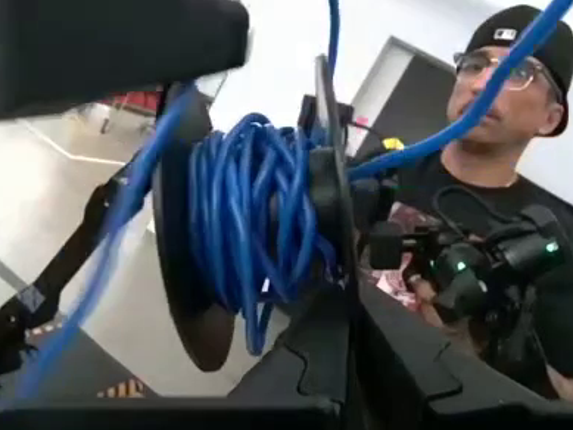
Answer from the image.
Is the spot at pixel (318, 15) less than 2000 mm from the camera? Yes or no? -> No.
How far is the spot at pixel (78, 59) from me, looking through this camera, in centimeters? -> Roughly 9.5 cm from the viewpoint.
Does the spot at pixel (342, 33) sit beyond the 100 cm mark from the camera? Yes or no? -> Yes.
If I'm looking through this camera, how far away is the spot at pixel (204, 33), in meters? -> Roughly 0.093 m from the viewpoint.
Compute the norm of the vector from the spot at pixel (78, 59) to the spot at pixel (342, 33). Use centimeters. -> 349.7 cm or so.
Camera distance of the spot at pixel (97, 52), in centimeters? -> Around 9.4 cm.
